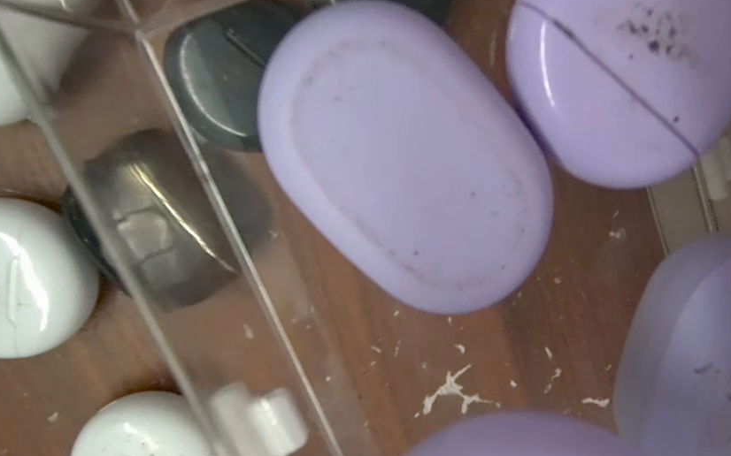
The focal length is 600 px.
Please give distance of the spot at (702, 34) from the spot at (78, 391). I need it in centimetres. I get 23.8cm.
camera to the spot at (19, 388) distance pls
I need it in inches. Around 9.7in.
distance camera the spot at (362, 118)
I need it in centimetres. Roughly 10.7cm from the viewpoint.
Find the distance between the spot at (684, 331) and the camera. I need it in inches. Roughly 4.5in from the viewpoint.
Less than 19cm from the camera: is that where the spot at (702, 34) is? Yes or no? yes
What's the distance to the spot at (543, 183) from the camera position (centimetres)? The camera is 11.4cm from the spot at (543, 183).
